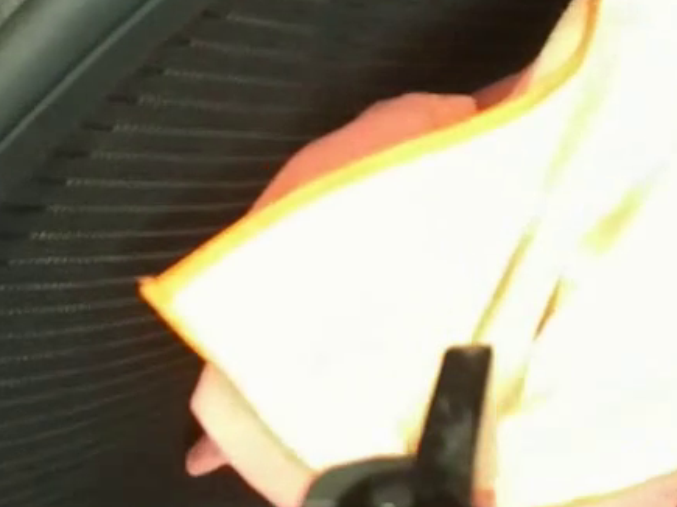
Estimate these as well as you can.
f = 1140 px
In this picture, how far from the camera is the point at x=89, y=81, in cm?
about 26.9 cm
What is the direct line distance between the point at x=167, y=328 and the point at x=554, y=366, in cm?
about 12.8 cm
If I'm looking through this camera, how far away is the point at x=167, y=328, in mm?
about 390 mm
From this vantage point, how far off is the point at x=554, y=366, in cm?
about 34.3 cm
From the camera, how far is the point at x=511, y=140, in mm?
about 312 mm
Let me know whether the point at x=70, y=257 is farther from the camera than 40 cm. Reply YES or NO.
NO
